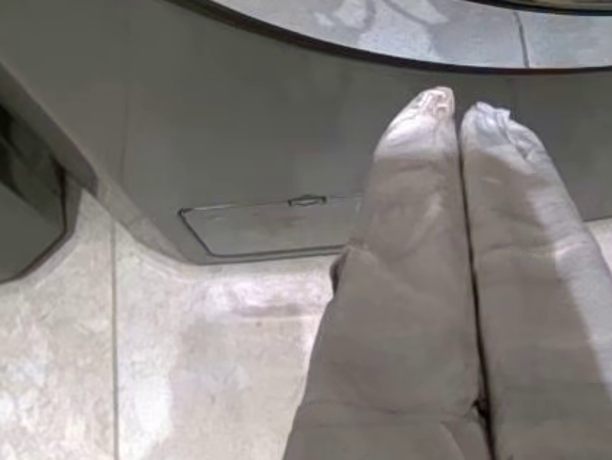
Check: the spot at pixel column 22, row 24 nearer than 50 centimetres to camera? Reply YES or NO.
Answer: YES
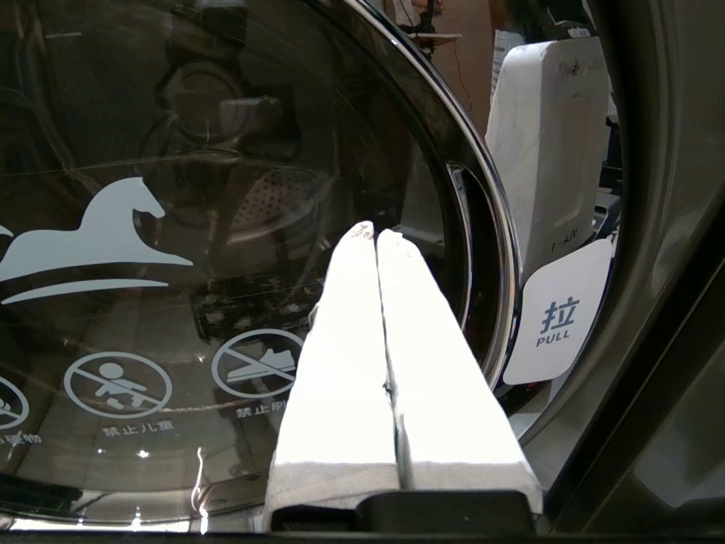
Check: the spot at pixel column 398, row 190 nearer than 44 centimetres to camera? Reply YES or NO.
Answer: YES
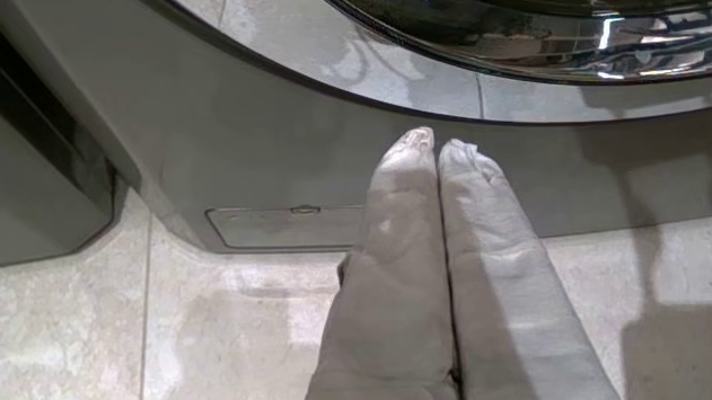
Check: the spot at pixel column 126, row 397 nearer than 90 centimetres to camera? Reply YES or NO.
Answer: YES
